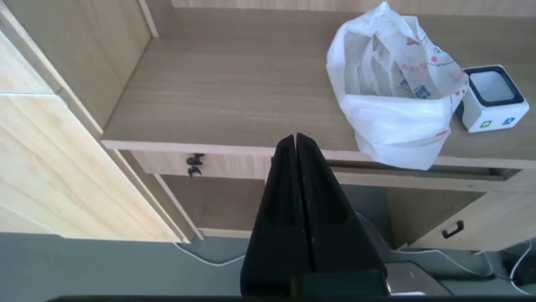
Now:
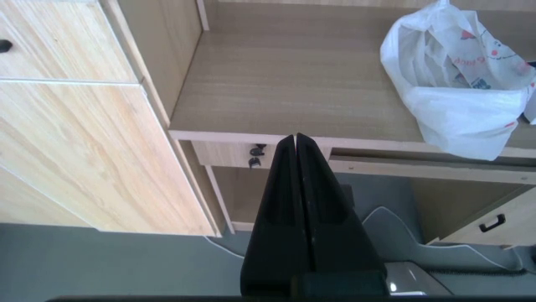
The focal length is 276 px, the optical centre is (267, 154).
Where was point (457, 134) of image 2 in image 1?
[386, 144]
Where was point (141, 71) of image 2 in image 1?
[58, 81]
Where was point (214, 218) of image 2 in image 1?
[178, 224]
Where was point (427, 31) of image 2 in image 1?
[375, 36]
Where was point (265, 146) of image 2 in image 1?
[202, 155]
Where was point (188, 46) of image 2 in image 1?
[131, 53]
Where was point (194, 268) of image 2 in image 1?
[161, 274]
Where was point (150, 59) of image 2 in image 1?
[68, 68]
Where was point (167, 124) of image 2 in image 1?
[100, 134]
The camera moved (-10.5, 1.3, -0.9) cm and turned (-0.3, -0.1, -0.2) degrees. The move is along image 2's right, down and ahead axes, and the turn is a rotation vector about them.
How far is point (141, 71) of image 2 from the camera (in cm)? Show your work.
In image 1: (58, 81)
Lens distortion: small
Without the rotation = (58, 81) rotated by (0.3, 0.1, 0.2) degrees = (59, 79)
Disparity in x = 59 - 141 = -82 px
Pixels from centre = 59 - 267 = -208 px
Depth = (focal length * move right - pixels from centre * move ahead) / disparity = (276 * (-10.5) - (-208) * (-0.9)) / (-82) = (-2898 - 187.2) / (-82) = -3085.2 / (-82) = 37.6 cm
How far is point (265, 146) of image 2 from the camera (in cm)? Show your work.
In image 1: (202, 155)
Lens distortion: small
Without the rotation = (202, 155) rotated by (0.3, 0.1, 0.2) degrees = (203, 153)
Disparity in x = 203 - 265 = -62 px
Pixels from centre = 203 - 267 = -64 px
Depth = (focal length * move right - pixels from centre * move ahead) / disparity = (276 * (-10.5) - (-64) * (-0.9)) / (-62) = (-2898 - 57.6) / (-62) = -2955.6 / (-62) = 47.7 cm
